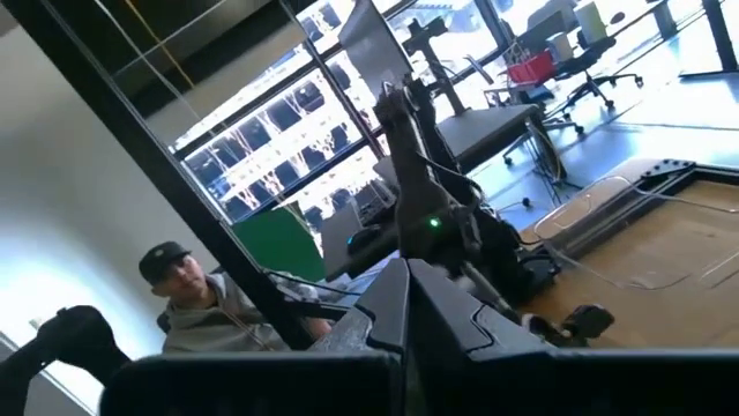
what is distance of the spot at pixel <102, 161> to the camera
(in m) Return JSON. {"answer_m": 2.801}
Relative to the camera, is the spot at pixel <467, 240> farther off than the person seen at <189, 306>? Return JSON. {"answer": false}
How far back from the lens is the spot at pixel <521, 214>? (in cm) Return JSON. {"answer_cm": 274.3}
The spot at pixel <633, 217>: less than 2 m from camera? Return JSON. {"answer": true}
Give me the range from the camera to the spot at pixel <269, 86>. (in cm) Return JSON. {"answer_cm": 329.9}
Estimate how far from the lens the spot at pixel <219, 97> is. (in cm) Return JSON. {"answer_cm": 327.2}
